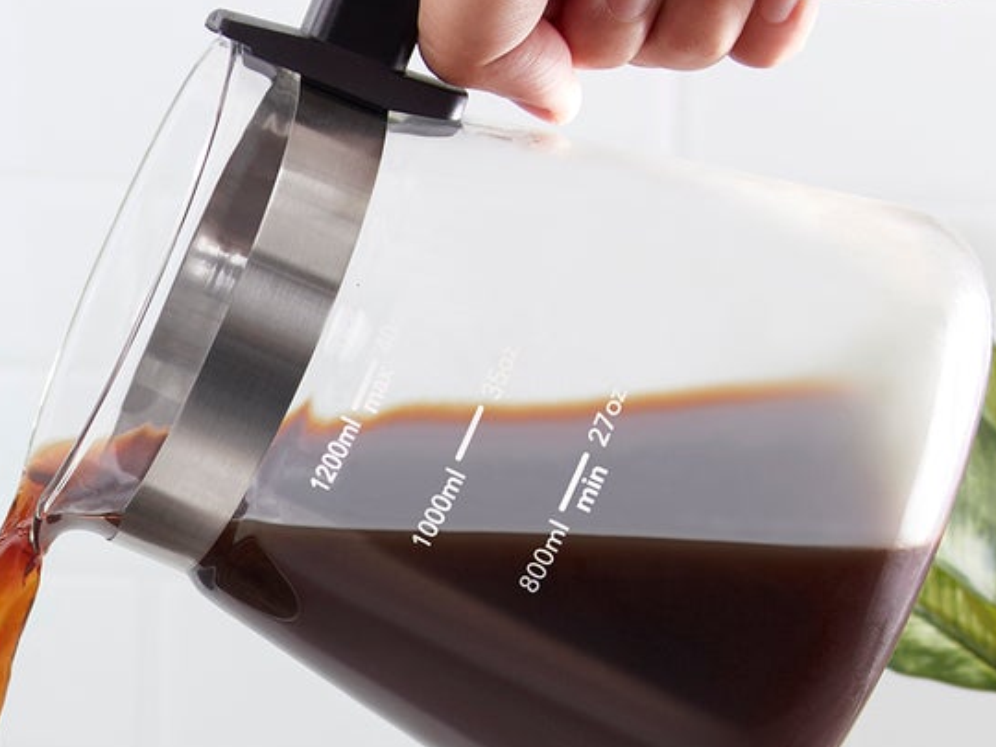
Is the point at (860, 106) or is the point at (391, 430) the farther one from the camera?
point at (860, 106)
Estimate the distance that separates the glass carafe @ (521, 408) and the point at (901, 386). [m] A rough figure will do.
0.07
The point at (860, 106) to the point at (391, 430), how far? [m] A rough figure will do.
0.42
Give me the range from the camera to the glass carafe. [m] A rough figure will do.
0.91
The point at (430, 227) is how far from the camera? [m] A rough figure will do.
0.91
Give the depth of the point at (901, 386) relative to the camera. [m] A rough figure will do.
0.92
